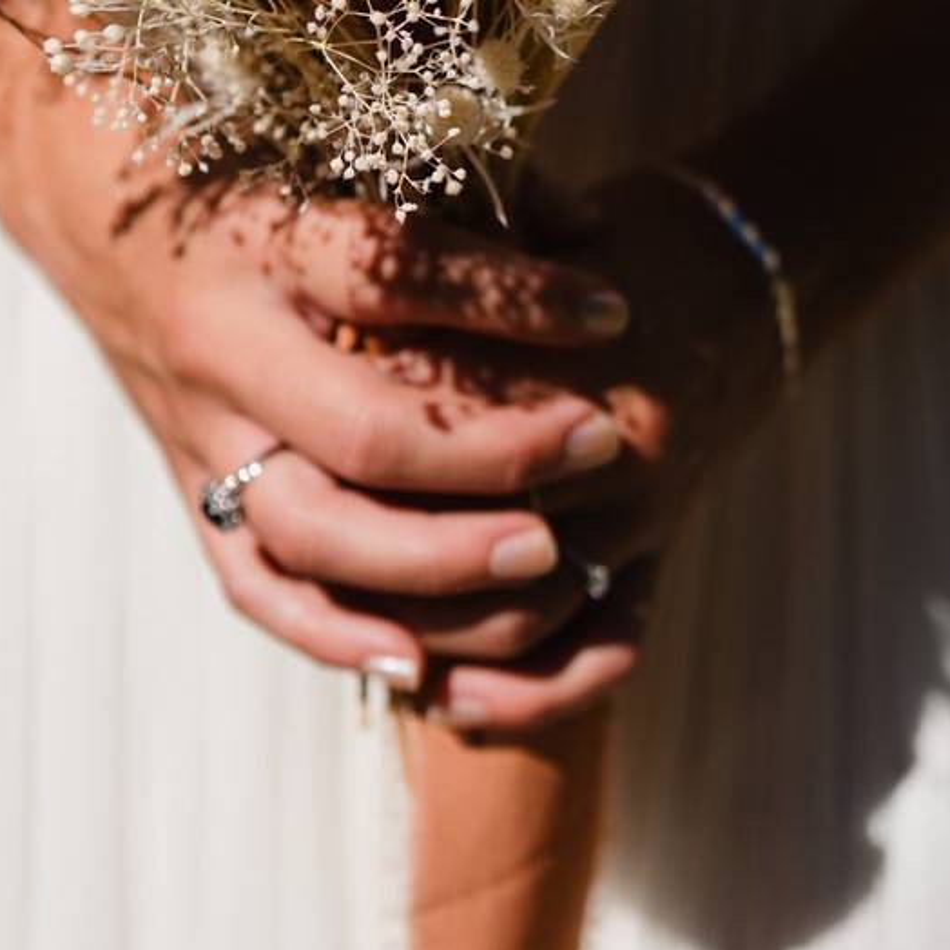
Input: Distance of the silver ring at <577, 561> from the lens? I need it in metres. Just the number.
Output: 0.576
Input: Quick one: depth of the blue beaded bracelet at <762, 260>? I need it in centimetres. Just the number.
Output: 59.7
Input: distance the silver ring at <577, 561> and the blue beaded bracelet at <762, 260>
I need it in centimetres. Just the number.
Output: 7.5
